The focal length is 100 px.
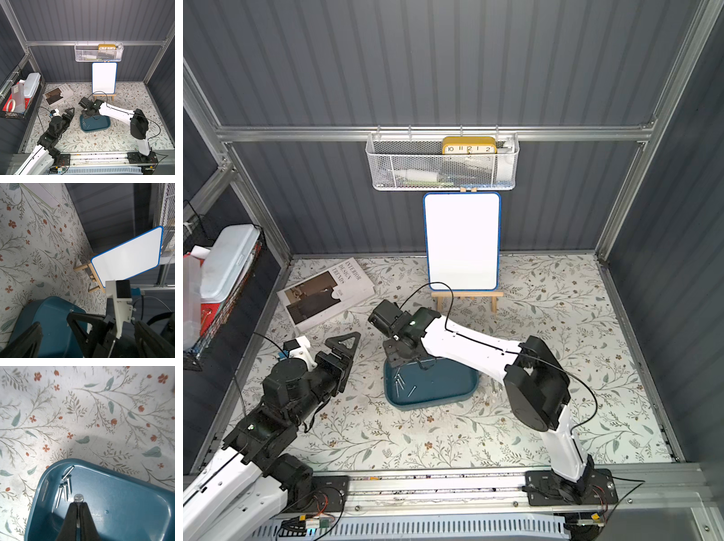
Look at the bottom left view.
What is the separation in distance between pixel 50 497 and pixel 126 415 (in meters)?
0.208

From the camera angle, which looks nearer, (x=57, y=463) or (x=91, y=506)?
(x=57, y=463)

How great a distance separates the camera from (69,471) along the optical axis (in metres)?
0.189

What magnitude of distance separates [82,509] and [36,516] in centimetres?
11.2

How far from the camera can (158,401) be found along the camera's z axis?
18.9 centimetres

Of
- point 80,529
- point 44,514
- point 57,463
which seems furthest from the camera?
point 44,514

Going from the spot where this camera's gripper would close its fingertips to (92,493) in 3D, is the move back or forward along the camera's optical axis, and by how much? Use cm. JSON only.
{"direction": "forward", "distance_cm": 9.9}

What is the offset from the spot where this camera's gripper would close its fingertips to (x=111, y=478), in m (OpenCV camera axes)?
(0.051, -0.005, 0.097)

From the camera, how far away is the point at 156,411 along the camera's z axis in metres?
0.190

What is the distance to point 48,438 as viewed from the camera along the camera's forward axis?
193mm

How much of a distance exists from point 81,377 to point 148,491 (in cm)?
23.8

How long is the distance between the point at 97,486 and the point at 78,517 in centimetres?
11.9

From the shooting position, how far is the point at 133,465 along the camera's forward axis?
0.195 meters

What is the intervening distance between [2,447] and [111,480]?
0.232m

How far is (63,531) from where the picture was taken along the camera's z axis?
6.1 centimetres

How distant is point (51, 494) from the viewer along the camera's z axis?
189 millimetres

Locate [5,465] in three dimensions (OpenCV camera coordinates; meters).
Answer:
(-0.177, 0.024, 0.197)

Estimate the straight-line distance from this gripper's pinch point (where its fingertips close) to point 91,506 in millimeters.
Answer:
113

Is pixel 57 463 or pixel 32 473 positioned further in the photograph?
pixel 32 473

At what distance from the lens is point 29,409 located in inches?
7.46

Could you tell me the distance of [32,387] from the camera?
0.613 ft

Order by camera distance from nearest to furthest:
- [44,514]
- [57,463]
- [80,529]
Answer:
[80,529] → [57,463] → [44,514]

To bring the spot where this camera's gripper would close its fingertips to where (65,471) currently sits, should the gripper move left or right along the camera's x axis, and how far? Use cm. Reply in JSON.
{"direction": "left", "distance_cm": 3.7}

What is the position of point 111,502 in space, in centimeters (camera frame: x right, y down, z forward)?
(4.6, 8.9, 19.6)

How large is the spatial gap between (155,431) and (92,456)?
0.124m

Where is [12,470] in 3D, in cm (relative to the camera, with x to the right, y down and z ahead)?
(-16.1, 3.3, 19.7)
